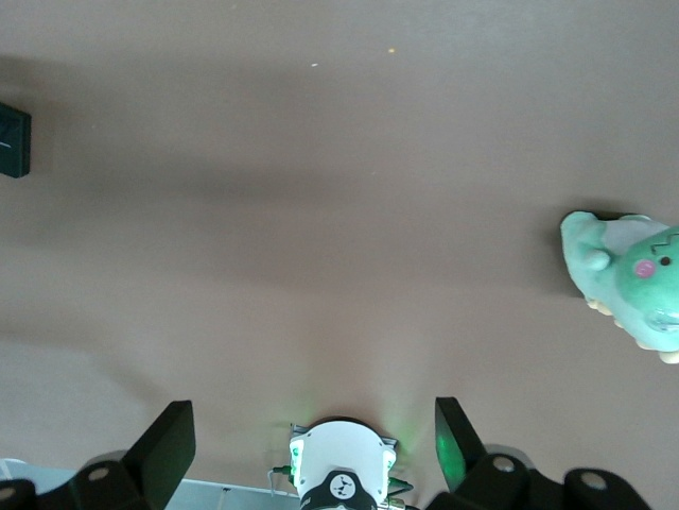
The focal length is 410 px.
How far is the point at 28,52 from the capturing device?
45.3cm

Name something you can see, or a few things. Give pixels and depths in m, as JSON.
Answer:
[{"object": "green plush toy", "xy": [630, 277], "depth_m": 0.389}]

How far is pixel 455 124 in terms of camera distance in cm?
46.2

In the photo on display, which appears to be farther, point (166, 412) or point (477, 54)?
point (477, 54)

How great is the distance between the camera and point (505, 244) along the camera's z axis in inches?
20.78

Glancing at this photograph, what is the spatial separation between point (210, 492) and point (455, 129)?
81.2 cm

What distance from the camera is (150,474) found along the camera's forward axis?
0.379ft

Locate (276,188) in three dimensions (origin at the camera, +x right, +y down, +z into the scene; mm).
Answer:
(-81, -85, 511)

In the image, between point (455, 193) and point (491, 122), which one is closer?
point (491, 122)

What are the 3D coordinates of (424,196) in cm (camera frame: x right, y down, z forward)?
(10.2, -7.4, 50.4)

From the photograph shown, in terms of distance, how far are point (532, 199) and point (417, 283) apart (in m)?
0.179

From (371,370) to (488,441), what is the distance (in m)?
0.259

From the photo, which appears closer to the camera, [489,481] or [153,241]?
[489,481]

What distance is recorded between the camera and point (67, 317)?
633 mm

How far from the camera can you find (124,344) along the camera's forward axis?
2.143 ft

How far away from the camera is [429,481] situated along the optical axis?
77.3 cm

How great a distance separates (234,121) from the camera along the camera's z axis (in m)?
0.476

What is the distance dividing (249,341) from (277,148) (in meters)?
0.304
